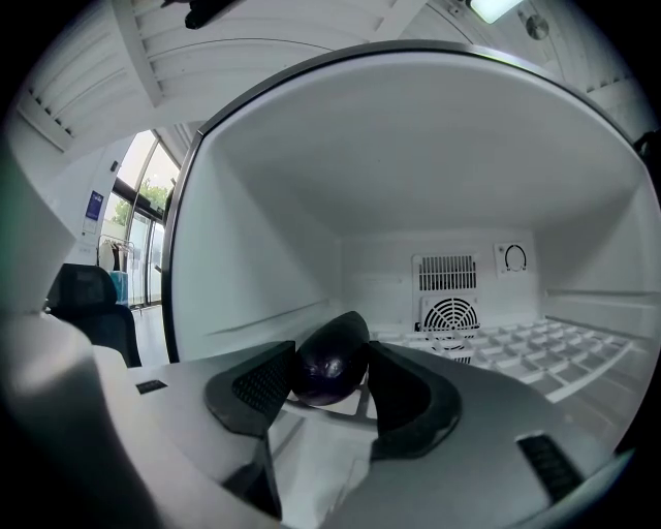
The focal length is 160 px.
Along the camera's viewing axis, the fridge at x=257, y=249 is 4 inches out.
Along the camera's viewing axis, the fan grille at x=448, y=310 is 7 inches out.
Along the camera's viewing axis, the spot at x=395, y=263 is 8 inches out.
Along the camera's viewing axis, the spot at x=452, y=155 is 3 inches out.
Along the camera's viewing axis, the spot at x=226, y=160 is 3 inches out.
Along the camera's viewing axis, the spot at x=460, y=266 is 7 inches out.
